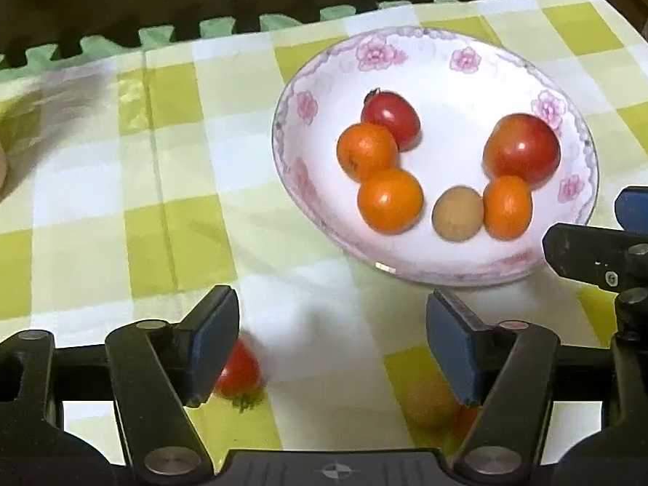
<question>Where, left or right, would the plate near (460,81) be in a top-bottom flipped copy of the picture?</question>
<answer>Right</answer>
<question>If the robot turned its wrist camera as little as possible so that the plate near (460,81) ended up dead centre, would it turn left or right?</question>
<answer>Right</answer>
